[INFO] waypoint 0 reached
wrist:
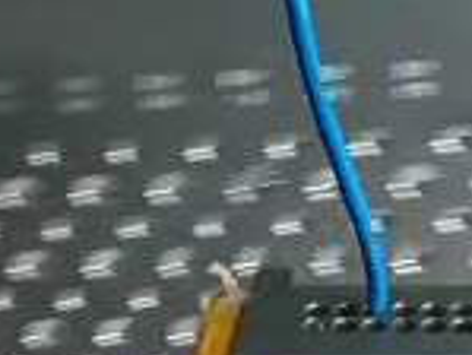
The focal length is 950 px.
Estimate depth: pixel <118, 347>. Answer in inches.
10.2
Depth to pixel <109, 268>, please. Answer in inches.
9.9
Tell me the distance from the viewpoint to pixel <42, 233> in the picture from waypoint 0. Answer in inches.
10.0
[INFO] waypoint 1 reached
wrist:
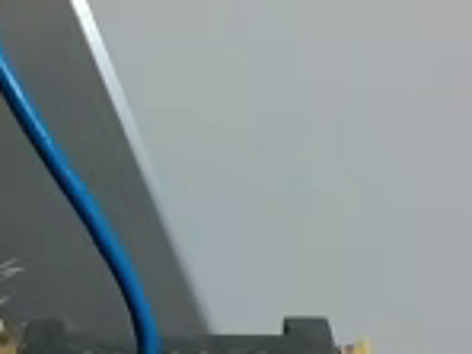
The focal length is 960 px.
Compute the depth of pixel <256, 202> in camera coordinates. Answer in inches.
12.9
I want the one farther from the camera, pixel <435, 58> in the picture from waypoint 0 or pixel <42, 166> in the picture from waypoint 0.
pixel <42, 166> in the picture from waypoint 0
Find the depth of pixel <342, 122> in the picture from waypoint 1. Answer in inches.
13.0
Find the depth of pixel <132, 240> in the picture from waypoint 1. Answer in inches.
11.9
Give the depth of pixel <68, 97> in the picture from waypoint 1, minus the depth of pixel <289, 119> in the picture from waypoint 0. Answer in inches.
2.5
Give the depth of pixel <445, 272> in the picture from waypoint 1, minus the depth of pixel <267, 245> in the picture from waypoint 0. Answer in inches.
4.6
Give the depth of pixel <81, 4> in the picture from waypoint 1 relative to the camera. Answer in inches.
11.2
